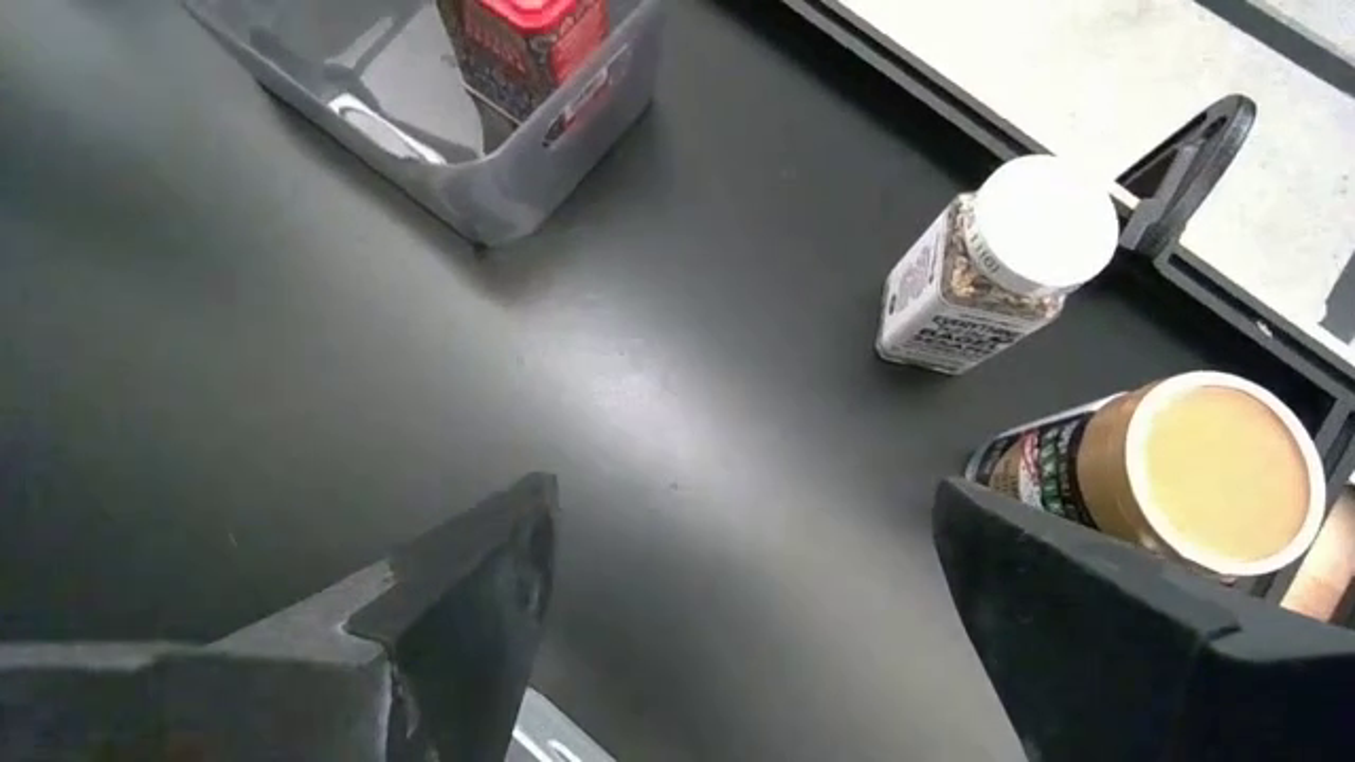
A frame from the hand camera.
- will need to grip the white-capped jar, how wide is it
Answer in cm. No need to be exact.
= 5
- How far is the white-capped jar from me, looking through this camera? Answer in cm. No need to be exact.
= 22
